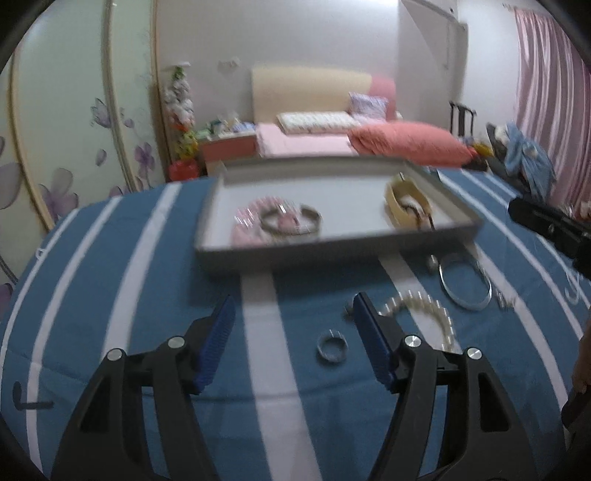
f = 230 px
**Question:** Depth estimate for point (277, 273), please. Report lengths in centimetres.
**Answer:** 19.9 centimetres.

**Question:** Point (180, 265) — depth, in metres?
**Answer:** 0.204 metres.

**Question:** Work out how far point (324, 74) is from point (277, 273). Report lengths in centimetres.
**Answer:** 218.7 centimetres.

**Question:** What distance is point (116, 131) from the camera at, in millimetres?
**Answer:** 934 millimetres.

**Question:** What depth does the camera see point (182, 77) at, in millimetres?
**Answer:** 1350 millimetres.

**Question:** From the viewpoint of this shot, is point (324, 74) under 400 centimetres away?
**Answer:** Yep.

